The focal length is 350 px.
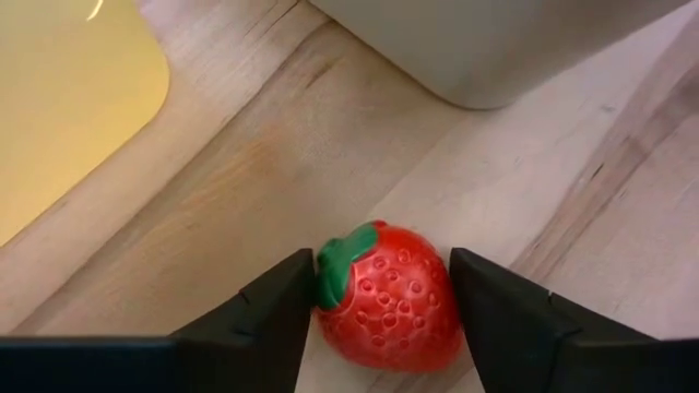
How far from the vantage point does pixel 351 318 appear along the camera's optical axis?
0.297ft

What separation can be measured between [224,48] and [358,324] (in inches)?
3.83

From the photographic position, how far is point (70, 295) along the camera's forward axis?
0.347ft

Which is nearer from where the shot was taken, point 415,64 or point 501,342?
point 501,342

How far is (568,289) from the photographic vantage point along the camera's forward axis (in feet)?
0.37

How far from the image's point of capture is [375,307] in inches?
3.54

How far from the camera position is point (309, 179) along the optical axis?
0.11m

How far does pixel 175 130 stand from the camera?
0.11 meters

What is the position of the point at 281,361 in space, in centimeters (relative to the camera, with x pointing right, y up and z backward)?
(-1.4, -3.3, -7.1)

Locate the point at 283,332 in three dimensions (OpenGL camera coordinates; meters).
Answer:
(-0.014, -0.027, -0.072)

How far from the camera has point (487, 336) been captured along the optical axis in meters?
0.08

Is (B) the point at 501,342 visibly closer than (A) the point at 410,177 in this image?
Yes

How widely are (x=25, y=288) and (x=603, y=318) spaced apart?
0.493 ft

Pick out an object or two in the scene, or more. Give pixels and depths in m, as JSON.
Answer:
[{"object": "red strawberry", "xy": [390, 311], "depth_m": 0.090}]

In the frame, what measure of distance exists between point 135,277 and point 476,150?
115 millimetres

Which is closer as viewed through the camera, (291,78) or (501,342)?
(501,342)

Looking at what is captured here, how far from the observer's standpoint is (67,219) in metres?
0.11

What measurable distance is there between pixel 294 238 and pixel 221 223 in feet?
0.08
